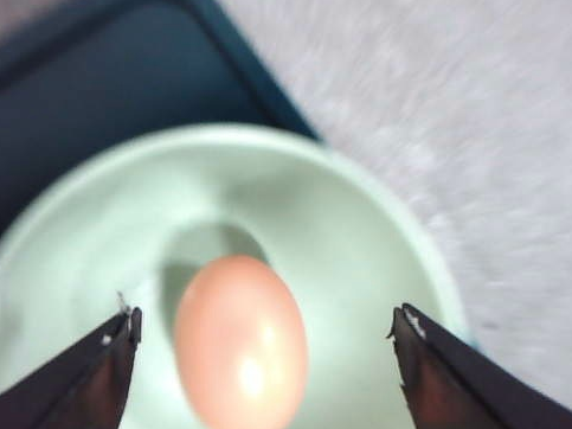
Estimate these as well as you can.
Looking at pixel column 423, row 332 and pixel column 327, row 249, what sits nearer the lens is pixel column 423, row 332.
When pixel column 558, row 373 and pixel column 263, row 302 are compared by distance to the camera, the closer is pixel column 263, row 302.
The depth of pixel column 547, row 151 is 245 millimeters.
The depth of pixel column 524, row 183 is 241 millimeters.
